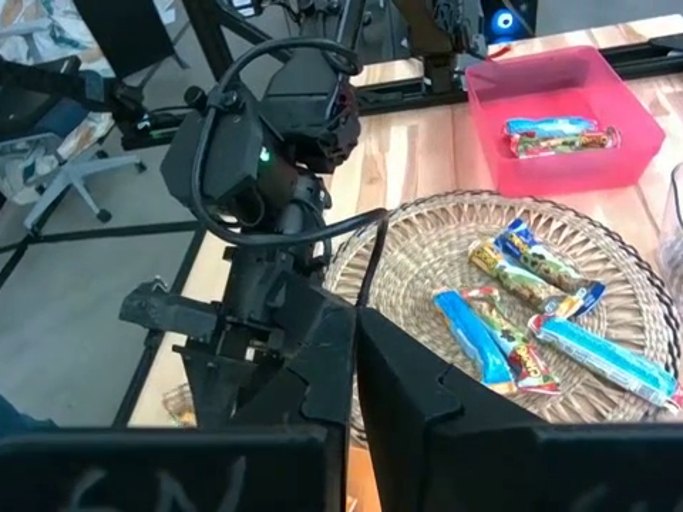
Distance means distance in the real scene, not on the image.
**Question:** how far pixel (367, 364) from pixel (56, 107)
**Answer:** 235.0 cm

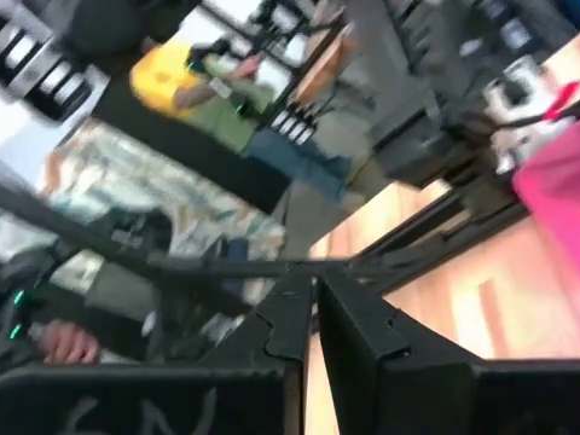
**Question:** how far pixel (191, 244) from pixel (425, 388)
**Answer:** 284.5 cm

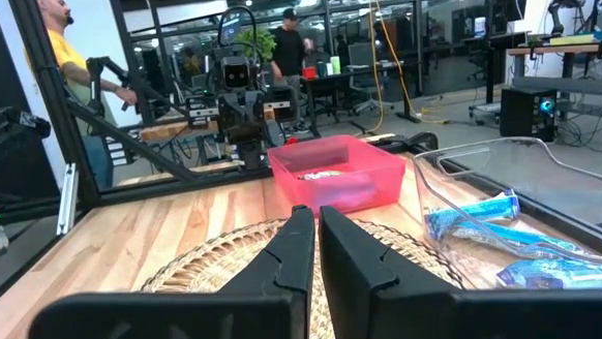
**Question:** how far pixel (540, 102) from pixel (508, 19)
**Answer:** 123.0 cm

